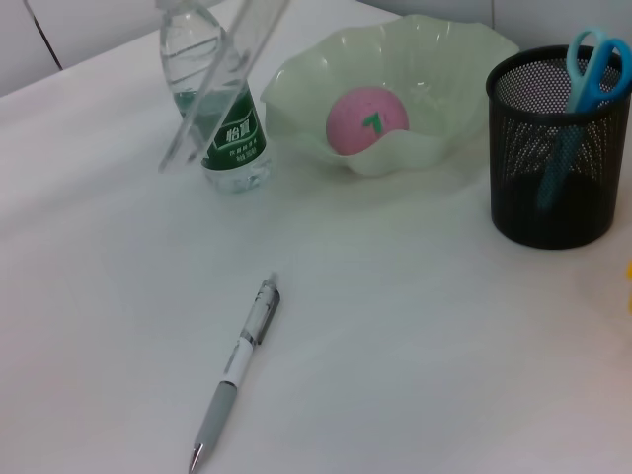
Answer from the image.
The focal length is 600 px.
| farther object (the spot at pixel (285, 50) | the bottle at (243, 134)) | the spot at pixel (285, 50) |
